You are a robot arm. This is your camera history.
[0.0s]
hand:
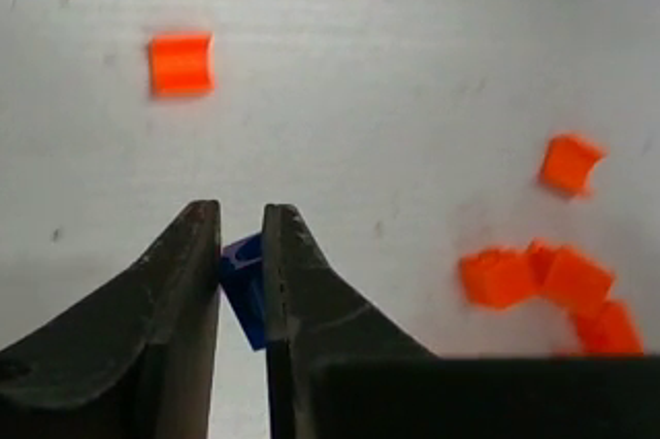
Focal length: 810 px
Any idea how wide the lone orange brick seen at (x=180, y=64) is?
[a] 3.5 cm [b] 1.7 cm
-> [b] 1.7 cm
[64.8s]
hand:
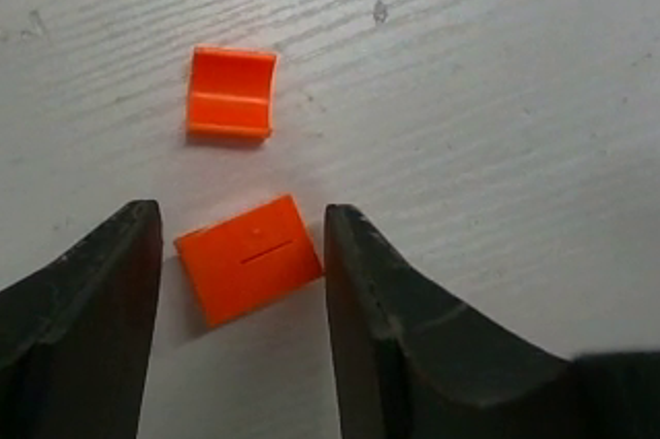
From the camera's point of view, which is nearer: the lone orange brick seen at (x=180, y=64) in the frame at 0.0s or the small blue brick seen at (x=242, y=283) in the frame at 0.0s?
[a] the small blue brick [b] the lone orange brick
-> [a] the small blue brick
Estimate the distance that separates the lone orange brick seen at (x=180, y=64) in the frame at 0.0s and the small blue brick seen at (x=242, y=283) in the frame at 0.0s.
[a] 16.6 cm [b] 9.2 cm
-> [b] 9.2 cm
